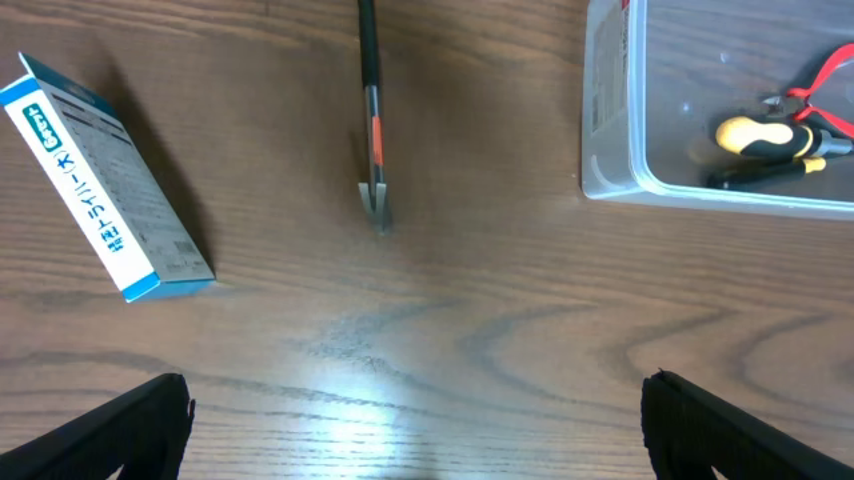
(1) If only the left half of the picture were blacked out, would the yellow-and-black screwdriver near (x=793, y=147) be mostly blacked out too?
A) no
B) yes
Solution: A) no
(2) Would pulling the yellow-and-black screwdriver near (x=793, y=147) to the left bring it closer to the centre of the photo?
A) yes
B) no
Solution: A) yes
